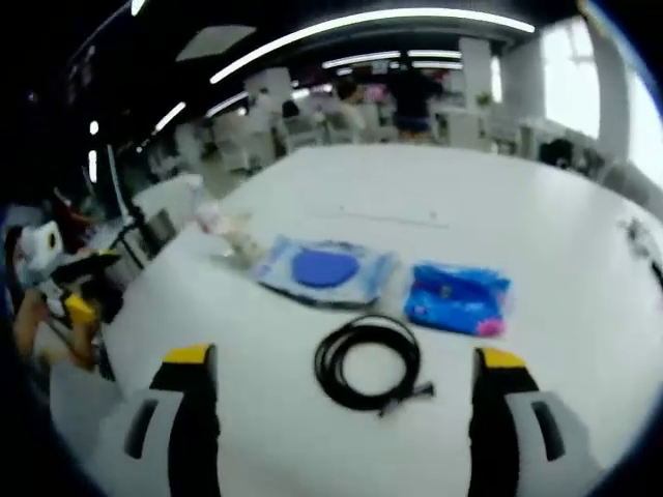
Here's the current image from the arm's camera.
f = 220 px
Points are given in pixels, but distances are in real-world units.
Operator: The spot at x=315, y=70 and the spot at x=280, y=207: distance? Roughly is fine.
Robot: 3.46 m.
Operator: What distance separates the spot at x=296, y=413 from the camera? Roughly is fine.
Robot: 0.18 m.
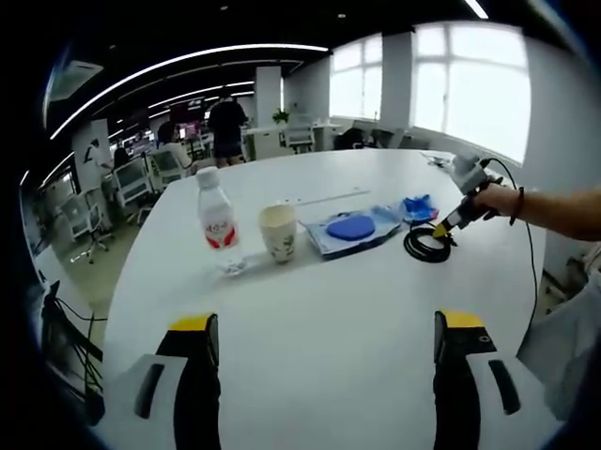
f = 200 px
Operator: The spot at x=370, y=309 and the spot at x=274, y=268: distance? Roughly is fine.
Robot: 0.17 m.
Operator: What distance separates the spot at x=409, y=201 from the camera? Roughly is fine.
Robot: 0.46 m.
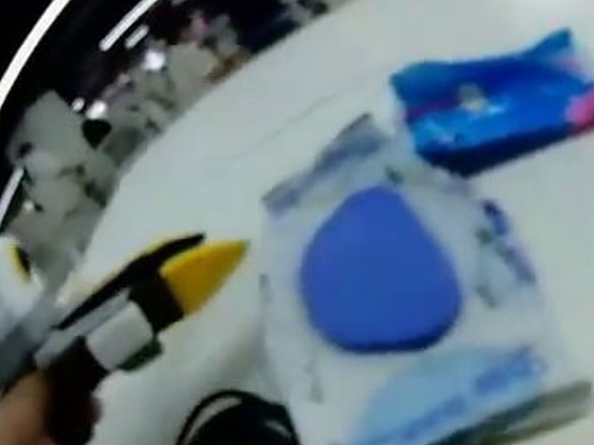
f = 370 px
Operator: The spot at x=272, y=374 and the spot at x=338, y=174: distance? Roughly is fine.
Robot: 0.13 m.
Operator: What distance separates the spot at x=156, y=281 from the camera? Roughly is fine.
Robot: 0.16 m.
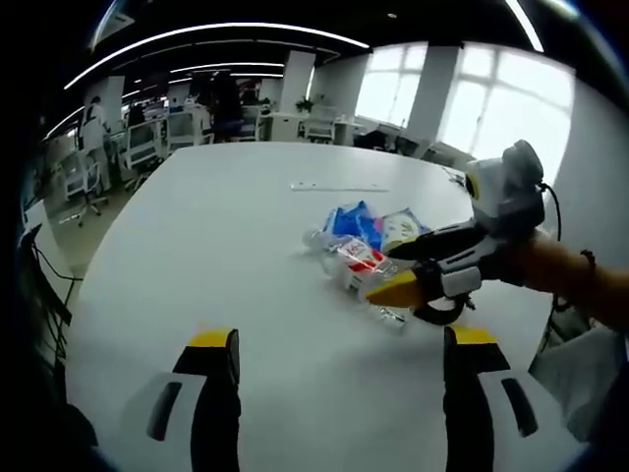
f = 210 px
Operator: The spot at x=316, y=94 and the spot at x=464, y=120: distance? Roughly is fine.
Robot: 4.70 m.
Operator: What distance separates the spot at x=268, y=101 from the camera? Roughly is fine.
Robot: 4.54 m.
